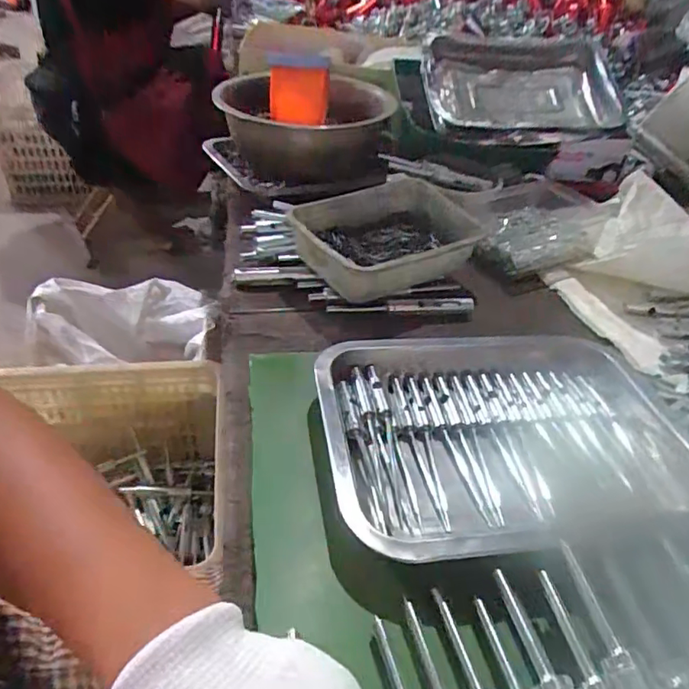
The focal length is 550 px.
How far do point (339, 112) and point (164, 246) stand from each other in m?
1.125

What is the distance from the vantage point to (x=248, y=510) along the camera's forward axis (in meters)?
0.353

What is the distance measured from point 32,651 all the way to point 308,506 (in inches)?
8.59

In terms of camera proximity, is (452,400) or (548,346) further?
(548,346)

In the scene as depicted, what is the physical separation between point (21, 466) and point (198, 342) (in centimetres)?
68.6

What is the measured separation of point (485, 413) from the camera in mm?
426

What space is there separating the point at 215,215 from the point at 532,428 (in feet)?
5.081

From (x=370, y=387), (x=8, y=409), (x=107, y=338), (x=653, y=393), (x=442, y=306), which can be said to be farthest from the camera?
(x=107, y=338)

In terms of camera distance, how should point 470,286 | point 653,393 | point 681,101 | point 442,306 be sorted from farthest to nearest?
1. point 681,101
2. point 470,286
3. point 442,306
4. point 653,393

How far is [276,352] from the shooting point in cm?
46.1

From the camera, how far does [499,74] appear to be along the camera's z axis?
2.556 feet

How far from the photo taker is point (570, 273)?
0.628m

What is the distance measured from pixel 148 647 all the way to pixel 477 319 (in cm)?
42.0

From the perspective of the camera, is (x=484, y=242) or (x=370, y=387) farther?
(x=484, y=242)

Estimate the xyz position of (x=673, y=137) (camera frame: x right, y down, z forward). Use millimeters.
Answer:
(528, -333, 883)

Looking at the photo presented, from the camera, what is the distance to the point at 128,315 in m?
1.089

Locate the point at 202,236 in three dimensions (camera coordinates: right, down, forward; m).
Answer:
(-0.474, -0.360, 1.829)

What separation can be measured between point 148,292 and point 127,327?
97 mm

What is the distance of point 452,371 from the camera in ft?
1.504

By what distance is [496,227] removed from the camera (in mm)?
649

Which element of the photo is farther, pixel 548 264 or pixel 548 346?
pixel 548 264

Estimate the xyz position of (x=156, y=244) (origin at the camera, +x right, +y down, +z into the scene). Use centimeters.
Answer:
(-60.4, -32.4, 177.1)

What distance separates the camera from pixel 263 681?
0.204 meters
